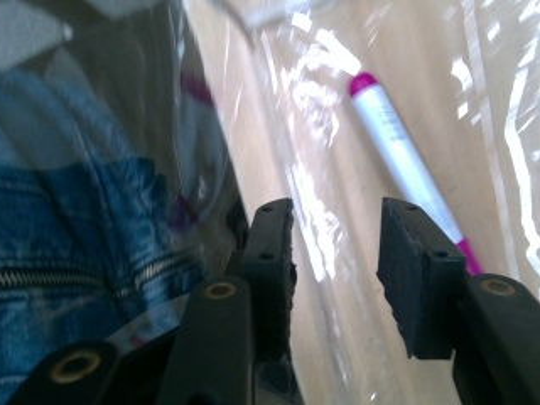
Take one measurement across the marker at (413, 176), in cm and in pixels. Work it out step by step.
Real size ≈ 1.4 cm
Opposite edges: (399, 185), (425, 170)
Size in the image = √((425 - 399)² + (185 - 170)²) = 30 px
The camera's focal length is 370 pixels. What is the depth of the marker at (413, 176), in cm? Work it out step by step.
Depth = focal length × real size / size in the image = 370 × 1.4 / 30 = 17.3 cm
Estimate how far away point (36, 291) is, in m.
0.18
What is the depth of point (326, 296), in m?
0.20
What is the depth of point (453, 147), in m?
0.17
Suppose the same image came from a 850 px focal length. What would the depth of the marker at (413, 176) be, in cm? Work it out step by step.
Depth = focal length × real size / size in the image = 850 × 1.4 / 30 = 39.7 cm
